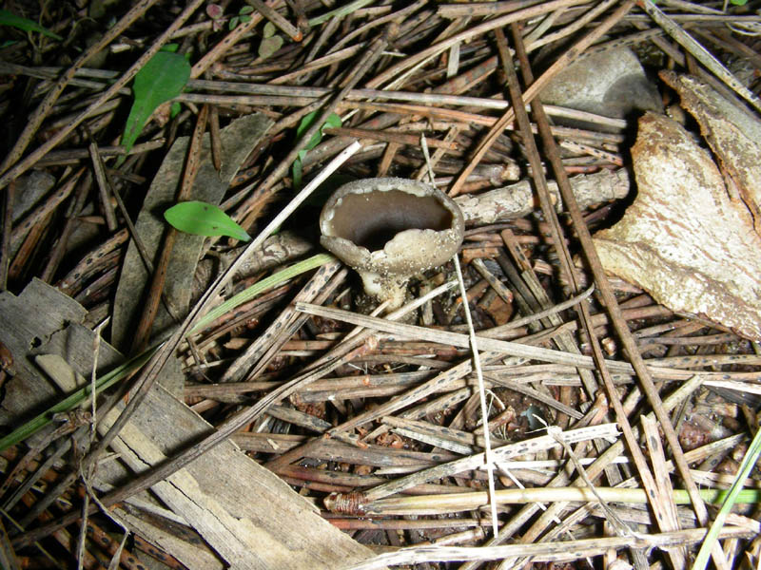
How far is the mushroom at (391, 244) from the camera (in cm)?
19.7
